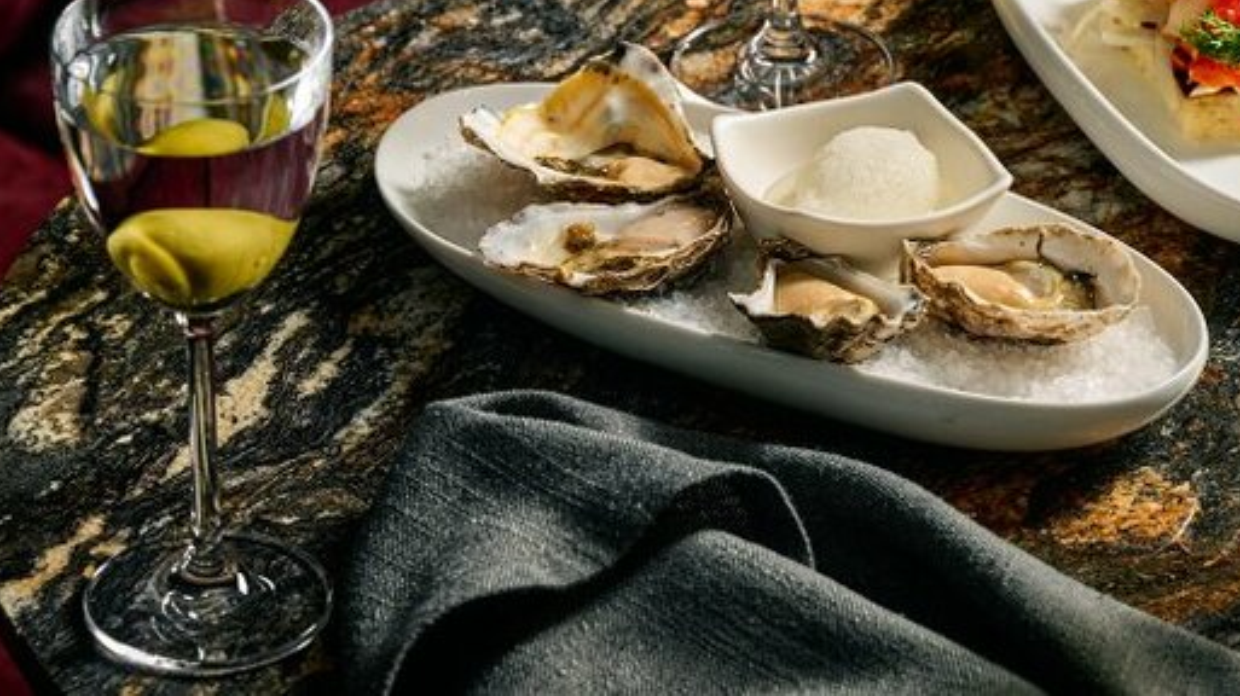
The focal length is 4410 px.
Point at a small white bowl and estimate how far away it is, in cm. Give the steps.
Location: (815, 126)
Endpoints: (719, 165), (1013, 180)
Size in the image = sqrt((1013 - 719)**2 + (180 - 165)**2) = 294 px
True size ~ 8.0 cm
Depth = focal length * true size / size in the image = 4410 * 8.0 / 294 = 120.0 cm
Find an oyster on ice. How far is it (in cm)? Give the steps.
Location: (610, 242)
Endpoints: (479, 250), (731, 228)
Size in the image = sqrt((731 - 479)**2 + (250 - 228)**2) = 253 px
True size ~ 6.7 cm
Depth = focal length * true size / size in the image = 4410 * 6.7 / 253 = 116.8 cm
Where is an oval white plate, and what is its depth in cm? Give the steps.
Location: (728, 344)
Endpoints: (380, 192), (1163, 409)
Size in the image = sqrt((1163 - 380)**2 + (409 - 192)**2) = 813 px
True size ~ 21.1 cm
Depth = focal length * true size / size in the image = 4410 * 21.1 / 813 = 114.5 cm
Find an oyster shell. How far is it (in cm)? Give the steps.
Location: (600, 131)
Endpoints: (462, 131), (692, 131)
Size in the image = 692 - 462 = 230 px
True size ~ 6.3 cm
Depth = focal length * true size / size in the image = 4410 * 6.3 / 230 = 120.8 cm
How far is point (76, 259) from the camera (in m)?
1.21
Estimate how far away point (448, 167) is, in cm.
122.5
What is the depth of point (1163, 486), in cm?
112.3
